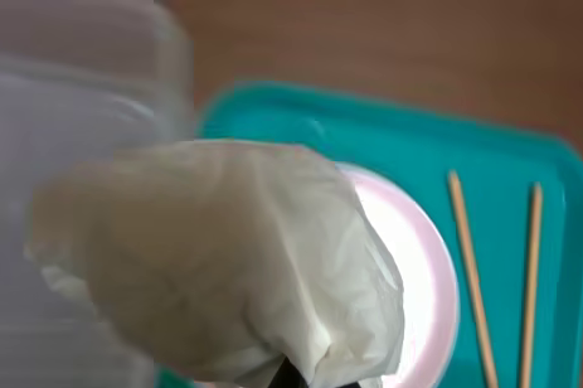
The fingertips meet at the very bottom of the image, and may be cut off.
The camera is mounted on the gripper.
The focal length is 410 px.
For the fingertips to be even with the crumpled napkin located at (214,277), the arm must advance 0.5 inches.
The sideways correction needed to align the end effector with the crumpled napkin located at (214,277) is 0.9 inches to the left.
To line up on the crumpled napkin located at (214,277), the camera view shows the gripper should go up.
